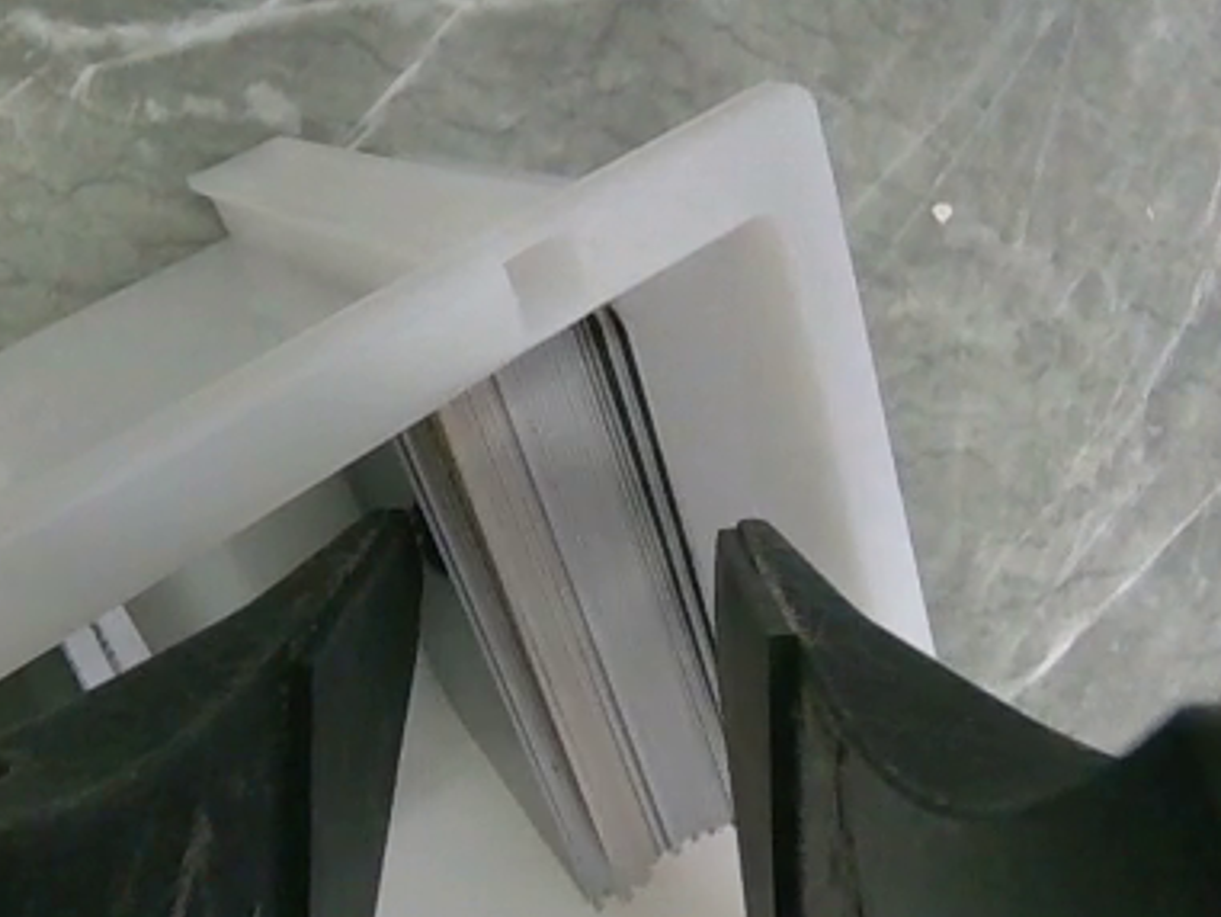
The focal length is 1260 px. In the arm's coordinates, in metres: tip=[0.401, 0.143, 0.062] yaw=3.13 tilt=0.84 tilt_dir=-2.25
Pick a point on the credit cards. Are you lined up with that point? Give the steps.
Credit cards: pixel (591, 588)
Spot straight below the gripper: (558, 511)
Offset right in the image ≈ 0.005 m
Offset up in the image ≈ -0.011 m
Image right, in the arm's axes = (cos(yaw), sin(yaw)) = (cos(3.13), sin(3.13)) = (-1.000, 0.012)
Image up, in the arm's axes = (-sin(yaw), cos(yaw)) = (-0.012, -1.000)
Move = offset right * image right + offset up * image up = 0.005 * (-1.000, 0.012) + (-0.011) * (-0.012, -1.000) = (-0.005, 0.011) m
New position = tip + move = (0.401, 0.143) + (-0.005, 0.011) = (0.396, 0.154) m
Distance to move = sqrt((-0.005)^2 + 0.011^2) = 0.012 m
Lined up (within 0.02 m)? 0.012 < 0.02, so yes
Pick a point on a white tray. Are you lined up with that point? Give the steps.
White tray: pixel (527, 219)
Spot straight below the gripper: (558, 511)
Offset right in the image ≈ -0.019 m
Offset up in the image ≈ 0.041 m
Image right, in the arm's axes = (cos(yaw), sin(yaw)) = (cos(3.13), sin(3.13)) = (-1.000, 0.012)
Image up, in the arm's axes = (-sin(yaw), cos(yaw)) = (-0.012, -1.000)
Move = offset right * image right + offset up * image up = -0.019 * (-1.000, 0.012) + 0.041 * (-0.012, -1.000) = (0.019, -0.041) m
New position = tip + move = (0.401, 0.143) + (0.019, -0.041) = (0.420, 0.102) m
Distance to move = sqrt(0.019^2 + (-0.041)^2) = 0.045 m
Lined up (within 0.02 m)? 0.045 >= 0.02, so no
